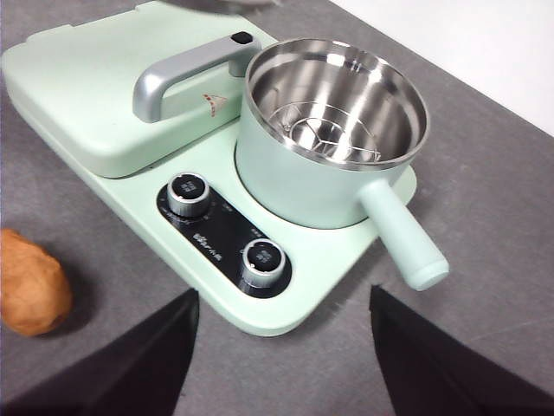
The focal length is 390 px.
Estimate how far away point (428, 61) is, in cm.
68.0
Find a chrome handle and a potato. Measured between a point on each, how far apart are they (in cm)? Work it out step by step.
Chrome handle: at (237, 48), depth ~ 35.8 cm
Potato: at (37, 298), depth ~ 27.4 cm
Difference across the image ~ 24.6 cm
Depth difference = 35.8 - 27.4 = 8.4 cm
Total distance = sqrt(difference across the image**2 + depth difference**2) = sqrt(24.6**2 + 8.4**2) = 26.0 cm
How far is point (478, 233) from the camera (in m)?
0.460
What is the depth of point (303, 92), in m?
0.367
